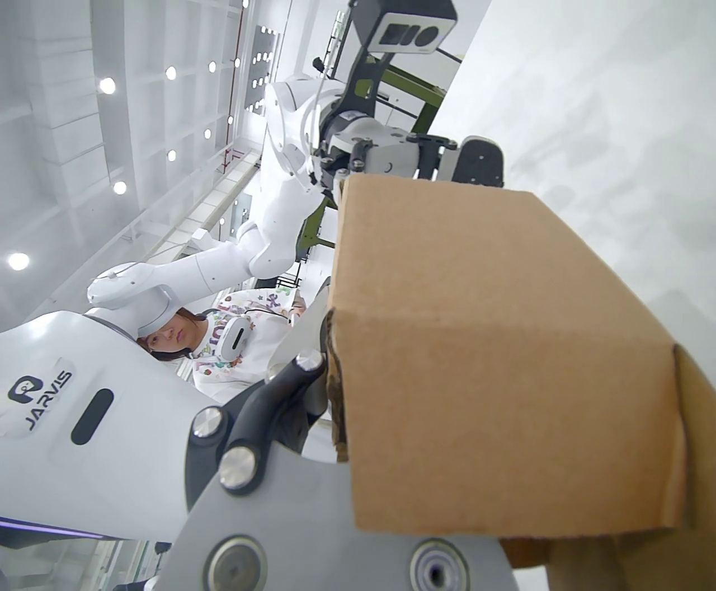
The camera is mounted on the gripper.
[request] How far is the surface at (145, 407) from where the picture was taken?
[reply] 35.1 centimeters
[request] How far is the surface at (107, 290) from where the picture was taken?
[reply] 45.1 centimeters
[request] How far is the surface at (480, 178) from where the picture was taken?
[reply] 21.1 centimeters
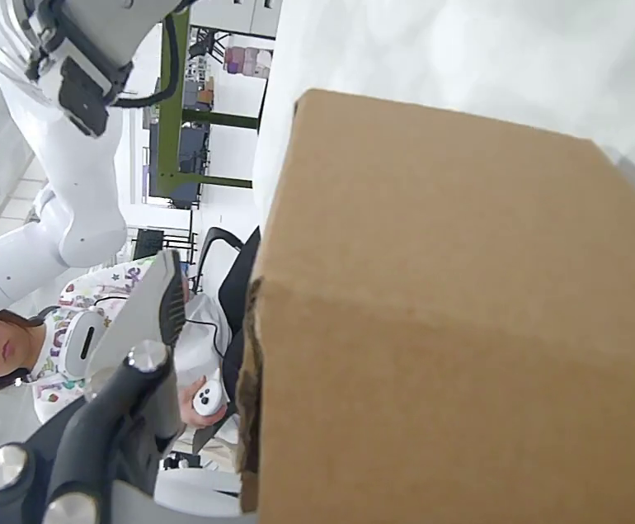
[request] How far is the surface at (590, 287) from where the picture was taken?
[reply] 7.0 centimeters
[request] How far is the surface at (290, 45) from where the picture was taken?
[reply] 43.7 centimeters
[request] How far is the surface at (273, 108) from where the picture was taken?
[reply] 51.4 centimeters
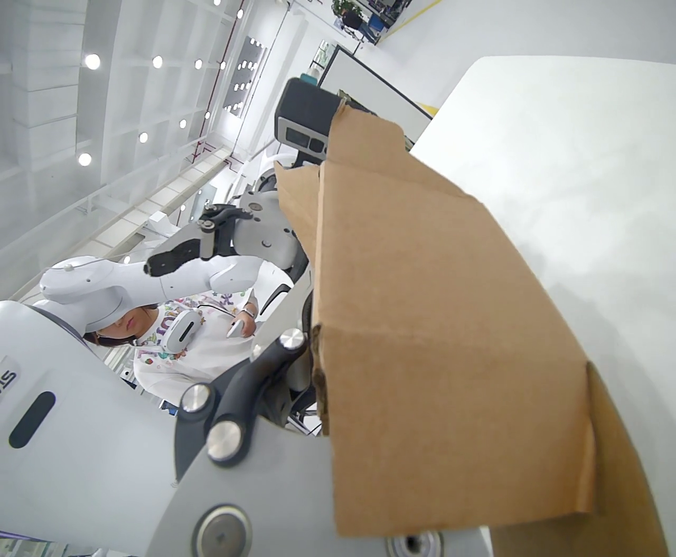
[request] How far is the surface at (83, 223) from where the picture was taken?
[reply] 404.6 centimeters
[request] How far is the surface at (92, 175) from where the picture was taken?
[reply] 401.8 centimeters
[request] How far is the surface at (92, 312) from where the picture was taken?
[reply] 44.0 centimeters
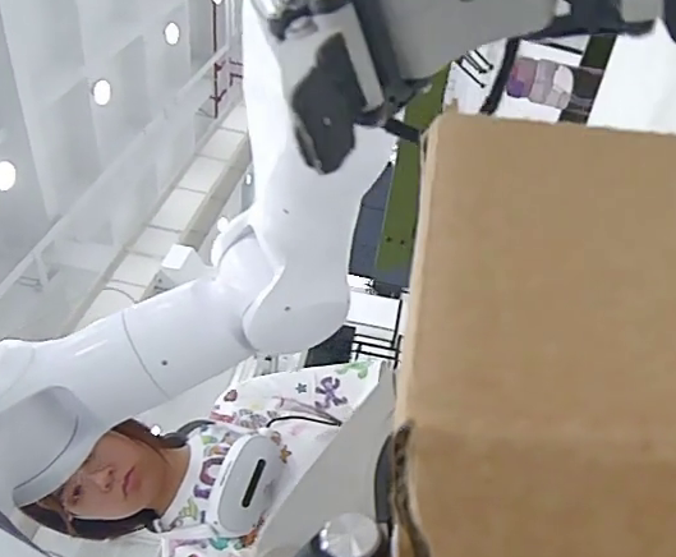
[request] How far is the surface at (203, 152) from where the picture was taken?
[reply] 667.6 centimeters
[request] How far is the surface at (67, 155) from where the picture was taken?
[reply] 556.6 centimeters
[request] How far is the surface at (102, 182) from where the picture was taken?
[reply] 586.2 centimeters
